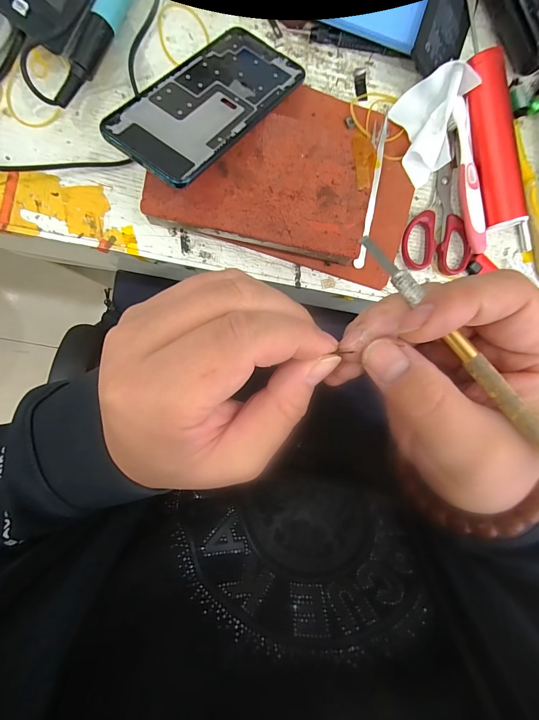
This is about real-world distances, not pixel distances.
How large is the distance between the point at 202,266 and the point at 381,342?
201 mm

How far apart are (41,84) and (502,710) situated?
484mm

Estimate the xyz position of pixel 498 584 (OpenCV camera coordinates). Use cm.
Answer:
(14.2, 13.9, 20.3)

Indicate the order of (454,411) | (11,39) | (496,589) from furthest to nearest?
(11,39), (496,589), (454,411)

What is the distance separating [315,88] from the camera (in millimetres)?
287

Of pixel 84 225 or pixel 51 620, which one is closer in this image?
pixel 51 620

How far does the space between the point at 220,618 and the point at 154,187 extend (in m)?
0.285

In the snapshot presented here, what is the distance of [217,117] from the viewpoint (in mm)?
242

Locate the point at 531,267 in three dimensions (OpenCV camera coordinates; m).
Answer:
(0.261, -0.092, 0.324)

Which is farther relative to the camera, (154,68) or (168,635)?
(154,68)

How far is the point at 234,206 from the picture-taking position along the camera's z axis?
25.8 cm

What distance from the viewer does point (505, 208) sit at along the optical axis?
29.1 centimetres

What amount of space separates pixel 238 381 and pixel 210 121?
0.223m

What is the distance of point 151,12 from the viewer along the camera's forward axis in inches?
10.55

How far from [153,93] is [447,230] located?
0.269 metres

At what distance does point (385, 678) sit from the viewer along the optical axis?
15.2 cm

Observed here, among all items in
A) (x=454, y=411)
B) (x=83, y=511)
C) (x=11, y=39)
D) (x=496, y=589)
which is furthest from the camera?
(x=11, y=39)

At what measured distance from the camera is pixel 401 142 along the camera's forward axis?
0.964ft

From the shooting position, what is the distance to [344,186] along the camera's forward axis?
264 millimetres

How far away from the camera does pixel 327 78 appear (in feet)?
0.954

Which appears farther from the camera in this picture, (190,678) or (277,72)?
(277,72)

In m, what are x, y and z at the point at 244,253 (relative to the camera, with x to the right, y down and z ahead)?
(-0.022, -0.095, 0.291)

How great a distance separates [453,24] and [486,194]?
0.480 feet
